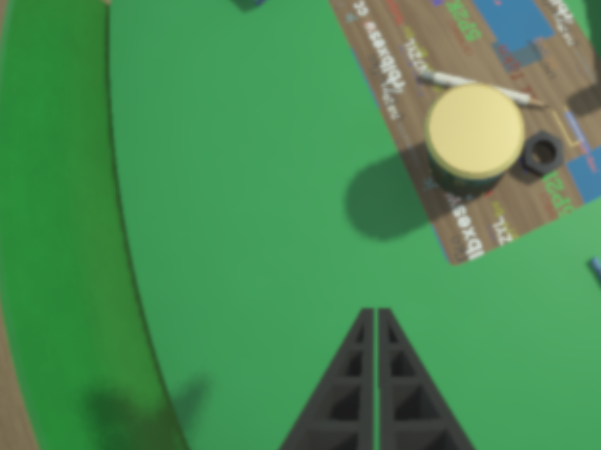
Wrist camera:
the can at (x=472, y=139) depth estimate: 27 cm
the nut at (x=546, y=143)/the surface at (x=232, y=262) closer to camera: the nut at (x=546, y=143)
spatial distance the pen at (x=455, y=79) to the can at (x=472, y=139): 14 cm
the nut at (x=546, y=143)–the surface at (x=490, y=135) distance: 12 cm
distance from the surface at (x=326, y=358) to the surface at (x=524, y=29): 40 cm
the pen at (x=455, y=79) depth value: 38 cm
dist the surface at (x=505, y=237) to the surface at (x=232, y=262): 28 cm
